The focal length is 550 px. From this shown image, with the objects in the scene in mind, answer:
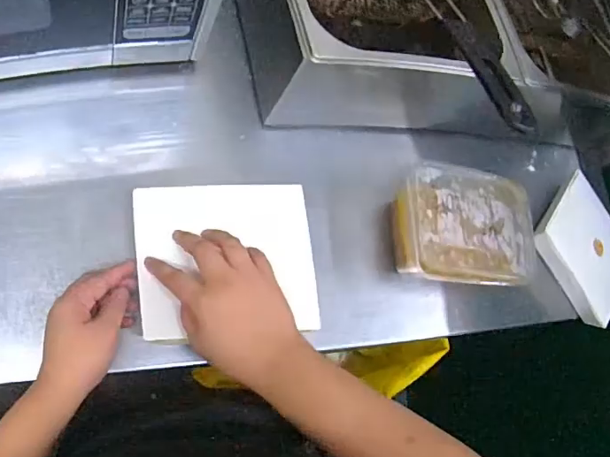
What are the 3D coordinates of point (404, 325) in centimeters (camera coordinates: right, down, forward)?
(11.4, 10.3, 59.9)

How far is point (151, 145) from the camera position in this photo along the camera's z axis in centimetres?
56.1

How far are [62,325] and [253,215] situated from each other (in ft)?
0.683

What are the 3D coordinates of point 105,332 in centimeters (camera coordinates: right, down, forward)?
(-15.9, 8.3, 41.1)

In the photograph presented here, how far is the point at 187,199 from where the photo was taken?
0.507 metres

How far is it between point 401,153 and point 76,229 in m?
0.395

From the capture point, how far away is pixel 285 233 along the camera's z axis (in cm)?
52.8

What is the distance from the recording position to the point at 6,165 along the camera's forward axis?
0.501m

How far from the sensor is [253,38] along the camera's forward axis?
623 mm

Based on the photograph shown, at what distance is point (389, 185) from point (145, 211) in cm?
29.5

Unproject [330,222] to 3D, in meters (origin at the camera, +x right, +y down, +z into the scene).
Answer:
(0.029, -0.007, 0.604)

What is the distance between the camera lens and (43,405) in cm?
35.7

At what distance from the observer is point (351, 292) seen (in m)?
0.590

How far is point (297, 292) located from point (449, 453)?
0.688 ft

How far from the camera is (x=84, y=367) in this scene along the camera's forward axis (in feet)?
1.261

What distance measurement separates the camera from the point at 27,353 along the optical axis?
1.502 feet
